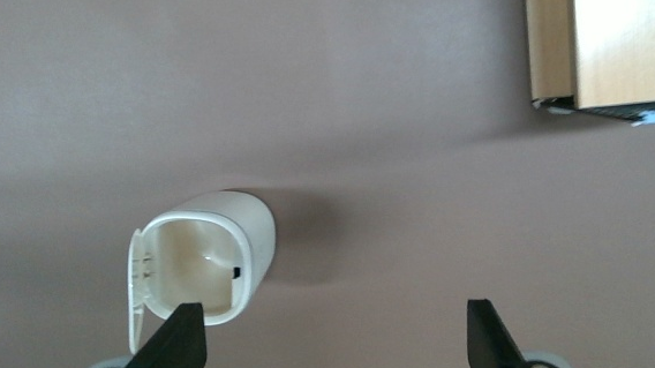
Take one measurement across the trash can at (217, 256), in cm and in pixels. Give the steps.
Physical size ≈ 18.9 cm
Opposite edges: (127, 286), (276, 238)
Size in pixels = √((276 − 127)² + (286 − 238)²) = 157 px
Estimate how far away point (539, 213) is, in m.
0.590
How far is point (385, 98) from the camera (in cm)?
58.3
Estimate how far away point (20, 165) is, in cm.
63.2
